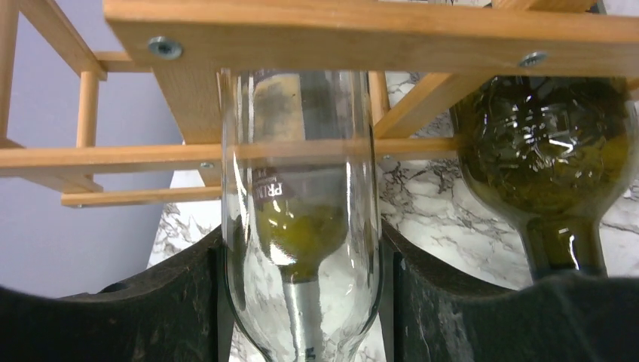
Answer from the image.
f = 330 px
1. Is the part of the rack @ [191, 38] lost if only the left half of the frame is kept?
no
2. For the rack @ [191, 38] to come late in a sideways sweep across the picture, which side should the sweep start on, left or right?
right
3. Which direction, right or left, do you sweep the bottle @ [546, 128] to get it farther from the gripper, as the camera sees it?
right
